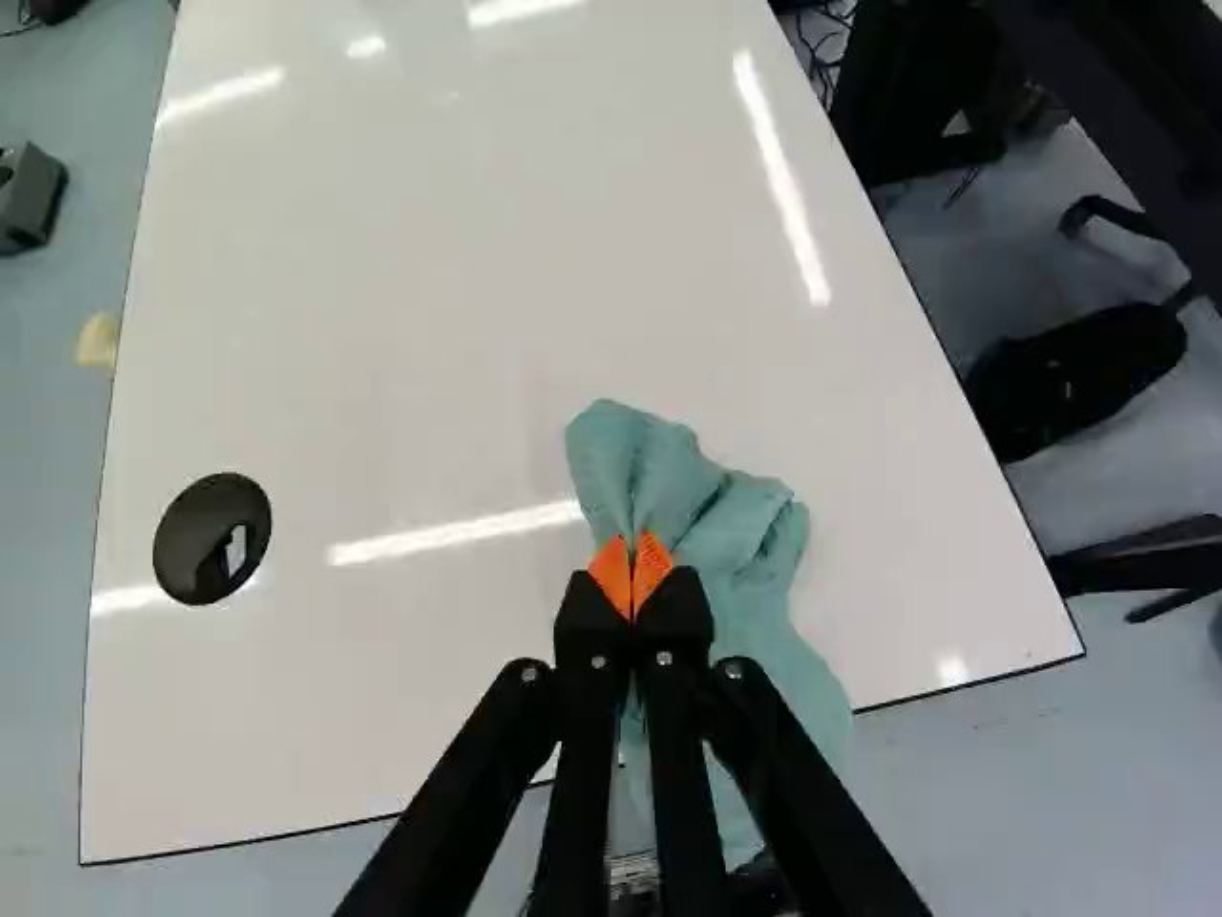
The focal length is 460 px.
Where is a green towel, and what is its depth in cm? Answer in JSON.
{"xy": [749, 553], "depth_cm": 23.2}
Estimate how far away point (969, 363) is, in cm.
109.2
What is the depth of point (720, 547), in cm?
22.6
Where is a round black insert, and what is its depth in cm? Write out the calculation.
Position in the image: (214, 533)
Opposite edges: (162, 588), (260, 489)
Apparent size = sqrt((260 - 162)**2 + (588 - 489)**2) = 139 px
Real size ~ 8.2 cm
Distance = focal length * real size / apparent size = 460 * 8.2 / 139 = 27.1 cm
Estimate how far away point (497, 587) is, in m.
0.264
